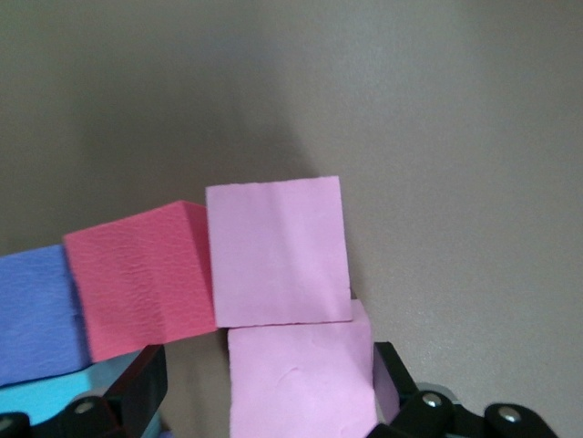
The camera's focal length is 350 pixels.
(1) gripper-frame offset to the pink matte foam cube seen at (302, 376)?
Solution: 1.5cm to the right, then 0.4cm down, then 1.7cm back.
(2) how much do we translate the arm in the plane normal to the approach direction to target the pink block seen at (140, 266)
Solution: 5.7cm to the left, then 4.0cm up.
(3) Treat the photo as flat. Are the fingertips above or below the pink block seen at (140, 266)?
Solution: Below.
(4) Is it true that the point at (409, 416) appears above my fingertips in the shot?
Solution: No.
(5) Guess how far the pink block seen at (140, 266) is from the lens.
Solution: 15.6cm.
